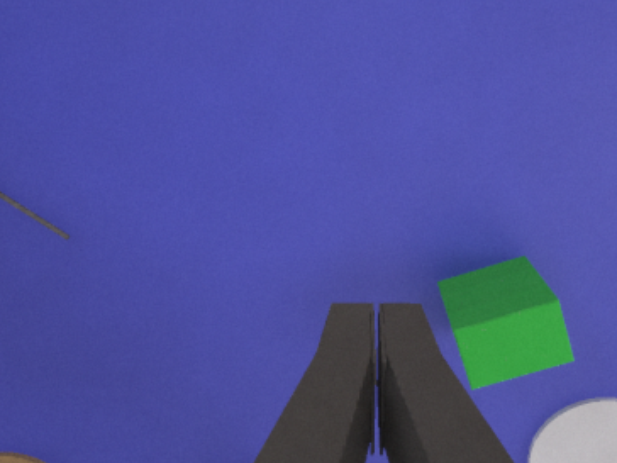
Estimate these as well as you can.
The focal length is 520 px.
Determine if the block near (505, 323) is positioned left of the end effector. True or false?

False.

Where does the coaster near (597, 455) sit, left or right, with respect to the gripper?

Right.

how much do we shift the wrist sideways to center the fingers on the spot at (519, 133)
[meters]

Right: 0.095 m.

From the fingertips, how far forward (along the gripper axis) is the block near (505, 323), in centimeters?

14.7 cm.

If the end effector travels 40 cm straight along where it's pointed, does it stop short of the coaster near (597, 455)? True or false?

False.

